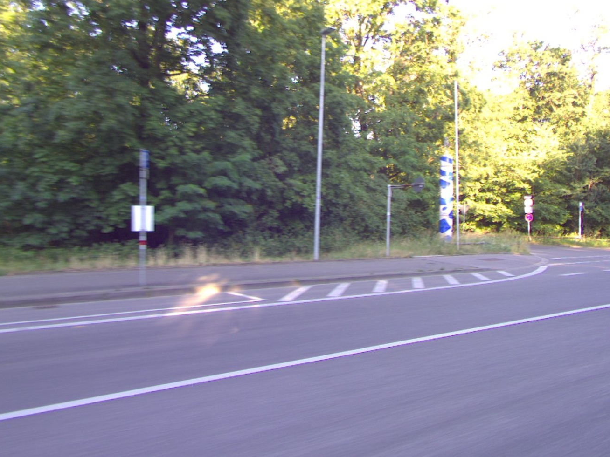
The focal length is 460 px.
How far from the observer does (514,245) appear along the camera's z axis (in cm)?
2527

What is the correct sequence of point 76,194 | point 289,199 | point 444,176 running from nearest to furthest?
point 76,194 → point 289,199 → point 444,176

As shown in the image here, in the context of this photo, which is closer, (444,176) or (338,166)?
(338,166)

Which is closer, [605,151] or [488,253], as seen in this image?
[488,253]

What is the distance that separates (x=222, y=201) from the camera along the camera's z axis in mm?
16476

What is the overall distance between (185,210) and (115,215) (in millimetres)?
2301

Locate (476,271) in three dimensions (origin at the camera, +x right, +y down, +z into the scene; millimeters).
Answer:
(5412, 1306, 14973)

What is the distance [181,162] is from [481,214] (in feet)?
118

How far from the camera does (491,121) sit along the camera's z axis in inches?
1671

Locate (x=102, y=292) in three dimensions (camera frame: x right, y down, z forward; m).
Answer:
(-4.44, 1.36, 9.86)

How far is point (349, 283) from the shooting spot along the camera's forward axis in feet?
39.6

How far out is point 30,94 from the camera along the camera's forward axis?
14.7 meters

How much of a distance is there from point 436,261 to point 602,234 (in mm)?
22364

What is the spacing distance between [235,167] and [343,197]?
589 centimetres

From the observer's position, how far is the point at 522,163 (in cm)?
3771

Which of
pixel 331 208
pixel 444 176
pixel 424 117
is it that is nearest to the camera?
pixel 331 208

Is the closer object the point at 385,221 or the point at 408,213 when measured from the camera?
the point at 385,221

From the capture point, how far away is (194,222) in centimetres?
1621

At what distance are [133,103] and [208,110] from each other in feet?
11.5

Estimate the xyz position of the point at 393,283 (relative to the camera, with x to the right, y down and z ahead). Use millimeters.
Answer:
(2266, 1342, 12012)

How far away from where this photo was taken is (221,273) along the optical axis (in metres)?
12.6

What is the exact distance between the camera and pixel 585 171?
36964mm

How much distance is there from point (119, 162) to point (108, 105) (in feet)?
6.75
